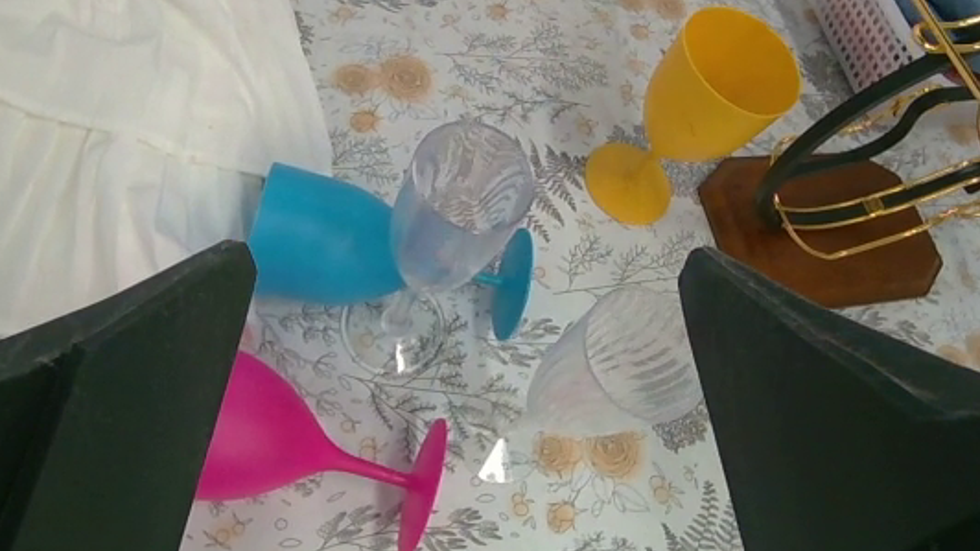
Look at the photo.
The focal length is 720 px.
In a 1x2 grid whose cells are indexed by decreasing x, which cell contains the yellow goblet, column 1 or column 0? column 0
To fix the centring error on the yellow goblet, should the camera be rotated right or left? right
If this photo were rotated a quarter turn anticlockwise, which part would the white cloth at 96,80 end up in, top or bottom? bottom
